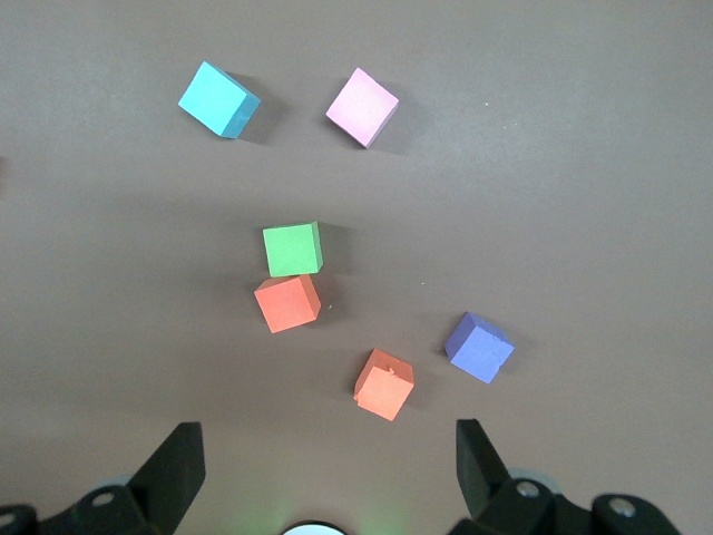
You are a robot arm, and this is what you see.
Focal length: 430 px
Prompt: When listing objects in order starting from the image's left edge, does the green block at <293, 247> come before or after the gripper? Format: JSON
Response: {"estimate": "before"}

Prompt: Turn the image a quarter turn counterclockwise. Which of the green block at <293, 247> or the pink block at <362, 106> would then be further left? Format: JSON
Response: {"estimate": "the pink block"}

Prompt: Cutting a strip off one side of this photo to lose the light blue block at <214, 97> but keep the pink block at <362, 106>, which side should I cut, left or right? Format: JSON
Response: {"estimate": "left"}

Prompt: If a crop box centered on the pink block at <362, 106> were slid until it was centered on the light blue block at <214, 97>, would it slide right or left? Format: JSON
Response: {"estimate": "left"}

